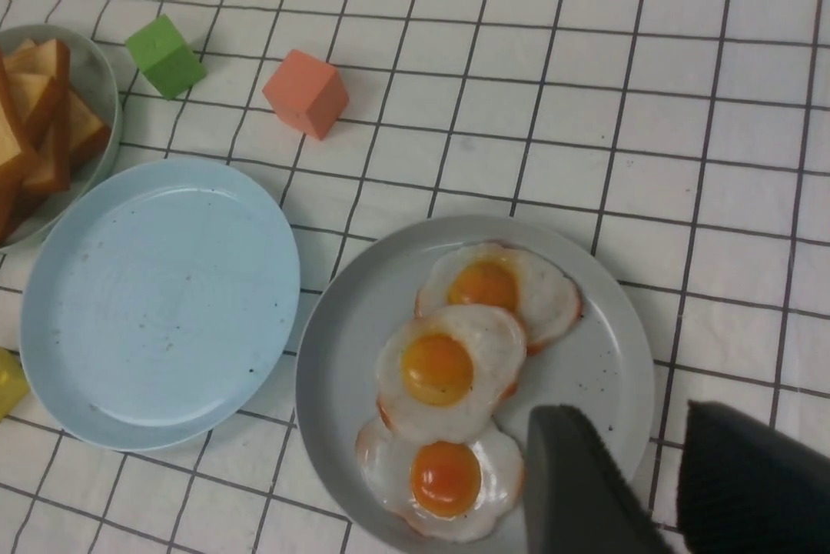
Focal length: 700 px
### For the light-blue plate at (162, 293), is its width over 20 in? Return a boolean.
False

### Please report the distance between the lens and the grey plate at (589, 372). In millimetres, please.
Roughly 369 mm

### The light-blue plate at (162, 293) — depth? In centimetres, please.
Roughly 45.2 cm

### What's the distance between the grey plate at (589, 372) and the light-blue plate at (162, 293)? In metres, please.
Roughly 0.265 m

